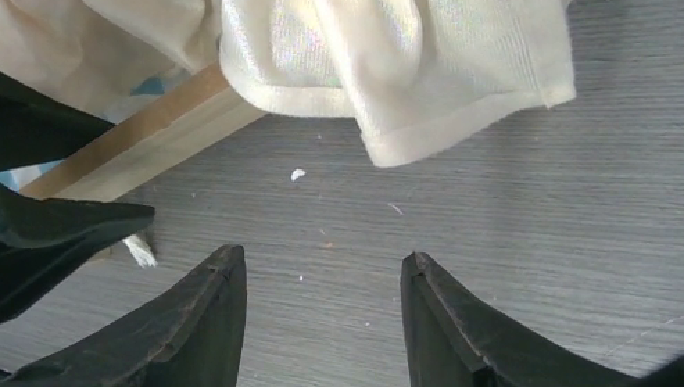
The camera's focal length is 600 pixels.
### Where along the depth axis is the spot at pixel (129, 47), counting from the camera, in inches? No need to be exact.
Approximately 11 inches.

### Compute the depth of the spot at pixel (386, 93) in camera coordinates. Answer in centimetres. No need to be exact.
Approximately 19 centimetres.

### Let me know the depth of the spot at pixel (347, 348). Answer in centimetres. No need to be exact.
Approximately 36 centimetres.

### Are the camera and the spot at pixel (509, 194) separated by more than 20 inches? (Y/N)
N.

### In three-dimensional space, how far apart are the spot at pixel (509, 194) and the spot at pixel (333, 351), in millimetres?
Approximately 142 millimetres.

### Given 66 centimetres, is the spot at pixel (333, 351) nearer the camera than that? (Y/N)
Y.

